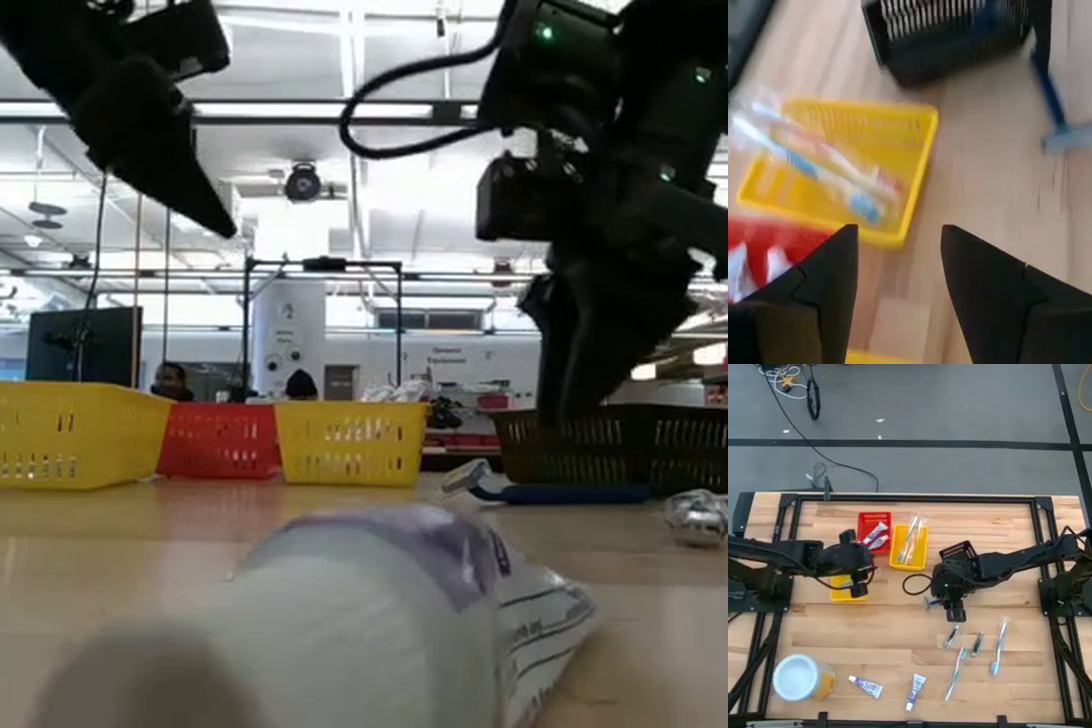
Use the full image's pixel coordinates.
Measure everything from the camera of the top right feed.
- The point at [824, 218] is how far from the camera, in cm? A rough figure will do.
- 30 centimetres
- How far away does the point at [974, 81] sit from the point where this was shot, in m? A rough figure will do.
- 0.34 metres
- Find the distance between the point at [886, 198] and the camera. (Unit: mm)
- 284 millimetres
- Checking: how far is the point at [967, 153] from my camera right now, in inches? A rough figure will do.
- 12 inches
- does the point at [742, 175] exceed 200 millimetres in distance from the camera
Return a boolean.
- true
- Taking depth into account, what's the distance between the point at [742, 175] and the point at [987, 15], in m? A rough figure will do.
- 0.31 metres
